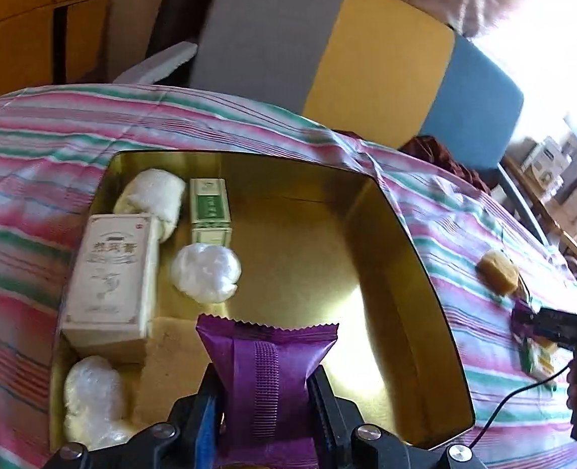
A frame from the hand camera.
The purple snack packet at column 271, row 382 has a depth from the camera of 3.7 in.
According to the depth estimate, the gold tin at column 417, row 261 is 10.5 in from the camera.
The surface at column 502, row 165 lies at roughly 46.1 in from the camera.
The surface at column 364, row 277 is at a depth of 12.0 in.
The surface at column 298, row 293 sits 10.5 in from the camera.
